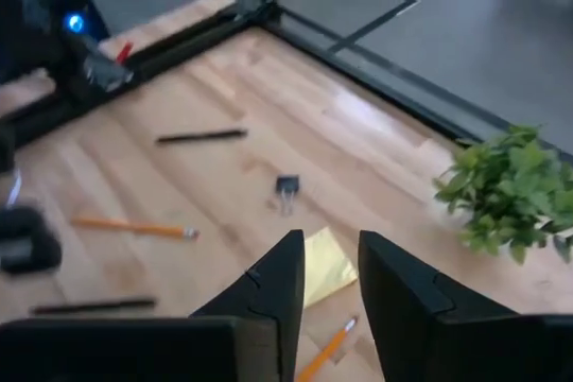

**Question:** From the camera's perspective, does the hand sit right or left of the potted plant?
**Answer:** left

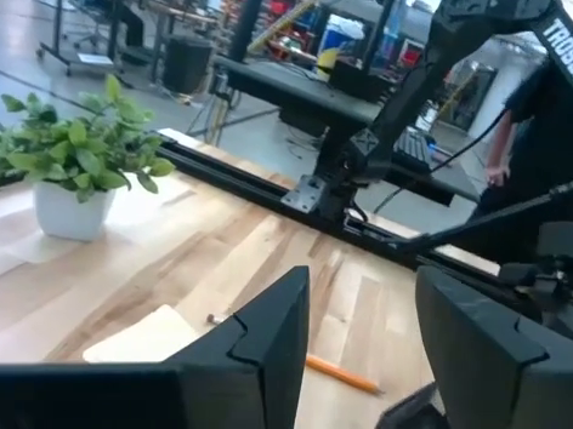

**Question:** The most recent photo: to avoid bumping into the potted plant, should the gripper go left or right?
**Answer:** right

